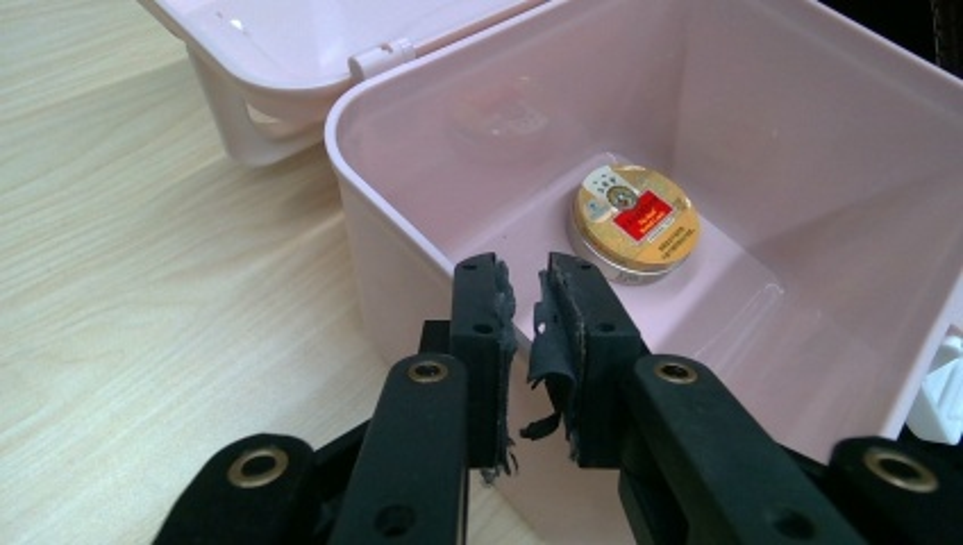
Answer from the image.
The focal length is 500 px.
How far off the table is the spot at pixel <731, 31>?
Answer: 102 millimeters
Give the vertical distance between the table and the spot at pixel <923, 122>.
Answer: 111 millimeters
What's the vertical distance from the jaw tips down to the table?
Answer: 126 millimeters
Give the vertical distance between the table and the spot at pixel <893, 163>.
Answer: 92 millimeters
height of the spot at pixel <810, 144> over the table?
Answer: 79 millimeters
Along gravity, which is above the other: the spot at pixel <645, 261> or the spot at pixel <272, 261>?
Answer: The spot at pixel <645, 261>
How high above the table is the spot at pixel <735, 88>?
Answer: 81 millimeters
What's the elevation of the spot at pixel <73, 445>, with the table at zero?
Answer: 0 millimeters
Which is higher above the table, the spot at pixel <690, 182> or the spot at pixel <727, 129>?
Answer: The spot at pixel <727, 129>
